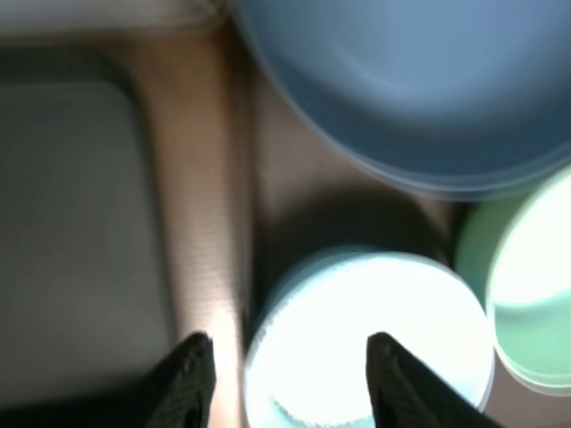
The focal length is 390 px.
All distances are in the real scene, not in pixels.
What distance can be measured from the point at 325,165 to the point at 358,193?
0.024 meters

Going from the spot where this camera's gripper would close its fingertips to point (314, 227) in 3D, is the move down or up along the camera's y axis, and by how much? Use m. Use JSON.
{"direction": "up", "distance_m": 0.027}

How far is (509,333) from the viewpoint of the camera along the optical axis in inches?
9.25

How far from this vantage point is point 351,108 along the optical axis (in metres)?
0.183

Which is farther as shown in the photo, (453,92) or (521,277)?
(521,277)

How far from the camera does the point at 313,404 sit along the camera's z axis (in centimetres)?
22.2

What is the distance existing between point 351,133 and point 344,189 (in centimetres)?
4.6

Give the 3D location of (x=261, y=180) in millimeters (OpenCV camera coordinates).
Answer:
(-12, -17, 192)

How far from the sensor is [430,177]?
0.520 feet

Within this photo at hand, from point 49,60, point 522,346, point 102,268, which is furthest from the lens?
point 522,346

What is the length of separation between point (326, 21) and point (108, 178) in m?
0.124

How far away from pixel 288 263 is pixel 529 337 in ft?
0.522

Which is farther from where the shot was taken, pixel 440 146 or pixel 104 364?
pixel 104 364

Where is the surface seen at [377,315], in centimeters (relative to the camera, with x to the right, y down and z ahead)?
(5.3, 5.8, 22.1)

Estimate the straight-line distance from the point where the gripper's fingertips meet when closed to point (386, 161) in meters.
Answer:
0.089

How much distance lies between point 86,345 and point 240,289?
83mm

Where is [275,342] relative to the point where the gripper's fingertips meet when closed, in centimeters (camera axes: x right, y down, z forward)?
(-0.5, 3.6, 11.5)

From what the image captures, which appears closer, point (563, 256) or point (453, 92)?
point (453, 92)

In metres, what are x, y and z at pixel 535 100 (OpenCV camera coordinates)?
(0.118, -0.054, 0.180)

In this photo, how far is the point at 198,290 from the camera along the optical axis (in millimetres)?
200

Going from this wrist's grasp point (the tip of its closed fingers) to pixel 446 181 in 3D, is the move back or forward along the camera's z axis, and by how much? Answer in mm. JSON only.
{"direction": "forward", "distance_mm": 66}

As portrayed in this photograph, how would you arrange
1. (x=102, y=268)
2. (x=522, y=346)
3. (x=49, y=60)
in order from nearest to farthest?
(x=49, y=60) → (x=102, y=268) → (x=522, y=346)

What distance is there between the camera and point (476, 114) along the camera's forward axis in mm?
187

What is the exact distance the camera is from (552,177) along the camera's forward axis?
0.173 metres

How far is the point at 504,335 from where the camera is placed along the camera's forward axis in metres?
0.233

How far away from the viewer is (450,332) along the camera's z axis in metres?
0.206

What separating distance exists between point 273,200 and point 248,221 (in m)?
0.017
